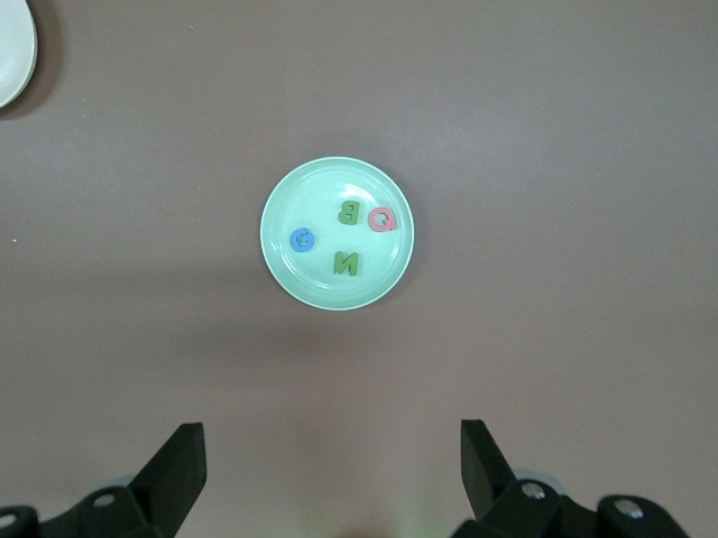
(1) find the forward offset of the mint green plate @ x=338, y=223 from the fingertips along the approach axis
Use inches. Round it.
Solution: 17 inches
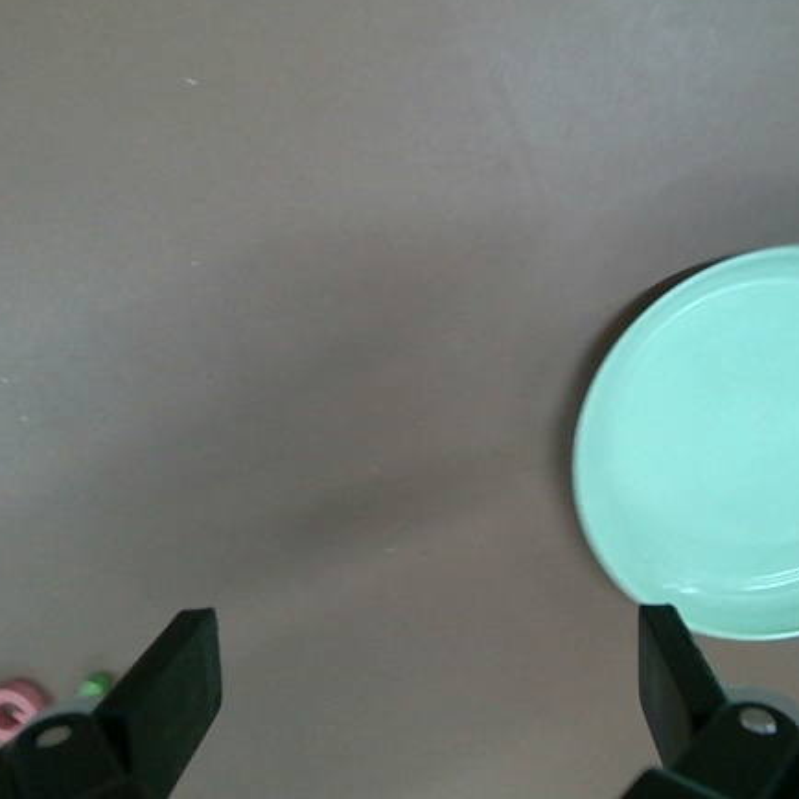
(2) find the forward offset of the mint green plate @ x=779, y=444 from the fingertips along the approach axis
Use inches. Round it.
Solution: 8 inches
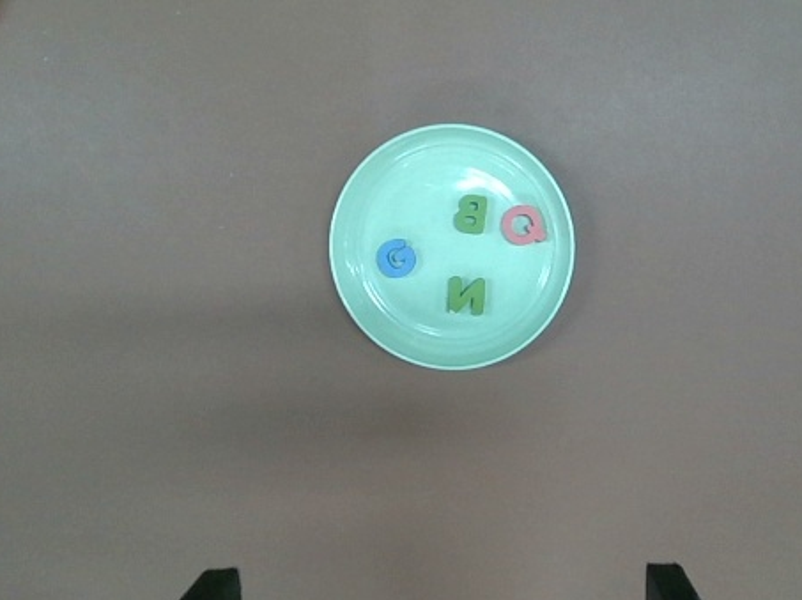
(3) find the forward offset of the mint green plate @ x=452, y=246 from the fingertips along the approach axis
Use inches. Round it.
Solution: 17 inches
